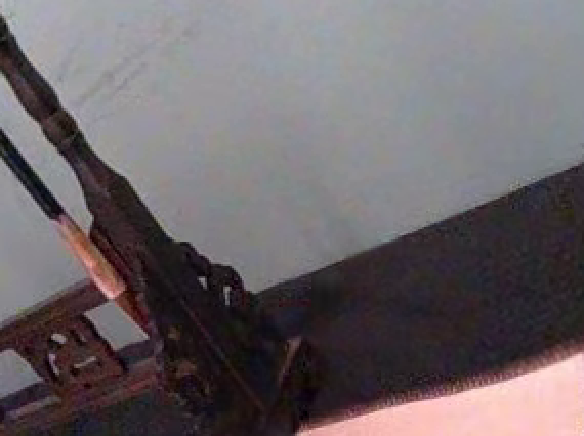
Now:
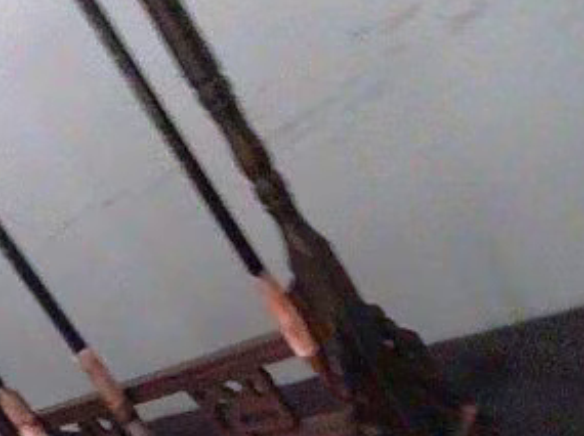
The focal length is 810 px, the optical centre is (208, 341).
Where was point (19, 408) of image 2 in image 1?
out of view
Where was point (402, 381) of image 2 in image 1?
[217, 315]
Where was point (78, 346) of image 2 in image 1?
out of view
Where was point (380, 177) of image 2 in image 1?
[203, 121]
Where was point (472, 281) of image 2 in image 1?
[302, 220]
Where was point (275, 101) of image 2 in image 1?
[92, 50]
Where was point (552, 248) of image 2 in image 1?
[371, 181]
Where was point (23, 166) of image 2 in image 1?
out of view
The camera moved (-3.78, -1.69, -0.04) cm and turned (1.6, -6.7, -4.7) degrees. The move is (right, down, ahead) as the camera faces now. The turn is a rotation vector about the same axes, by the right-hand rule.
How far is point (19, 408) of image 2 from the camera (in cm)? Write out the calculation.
In image 1: out of view, so can't triangulate
Depth: about 47.1 cm
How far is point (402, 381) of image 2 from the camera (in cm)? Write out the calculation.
In image 1: (217, 315)
Lens distortion: small
Without the rotation = (217, 315) rotated by (-1.6, 6.7, 4.7) degrees = (313, 342)
Shift in x = 313 - 402 = -89 px
Pixels from centre = 313 - 208 = 105 px
Depth = (focal length * move right - pixels from centre * move ahead) / shift = (810 * (-3.78) - 105 * (-0.04)) / (-89) = (-3061.8 - (-4.2)) / (-89) = -3057.6 / (-89) = 34.4 cm
